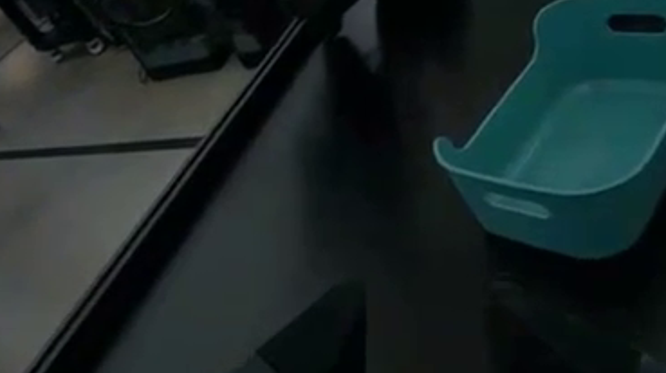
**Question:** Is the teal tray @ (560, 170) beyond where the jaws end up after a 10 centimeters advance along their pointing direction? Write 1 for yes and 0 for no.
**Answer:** 1

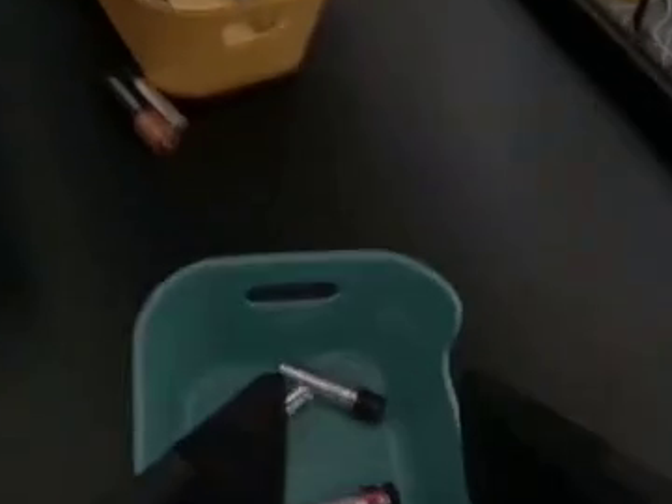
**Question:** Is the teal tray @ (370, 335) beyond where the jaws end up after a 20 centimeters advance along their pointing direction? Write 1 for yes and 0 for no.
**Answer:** 0

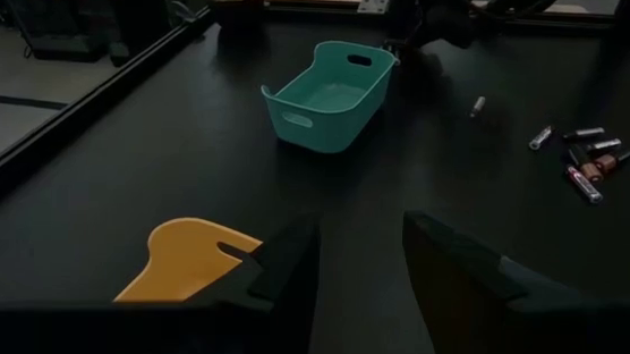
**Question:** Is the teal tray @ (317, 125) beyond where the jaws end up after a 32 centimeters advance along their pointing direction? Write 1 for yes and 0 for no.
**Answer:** 0

